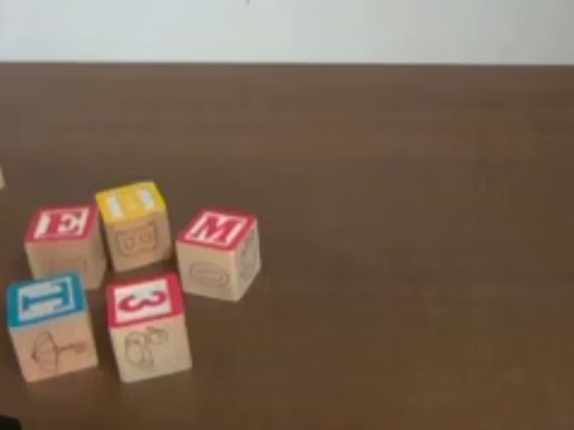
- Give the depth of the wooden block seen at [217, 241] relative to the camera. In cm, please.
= 37
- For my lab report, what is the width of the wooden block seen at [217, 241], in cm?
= 4
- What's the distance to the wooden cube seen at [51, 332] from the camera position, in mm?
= 323
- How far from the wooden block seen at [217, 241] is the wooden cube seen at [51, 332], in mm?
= 82
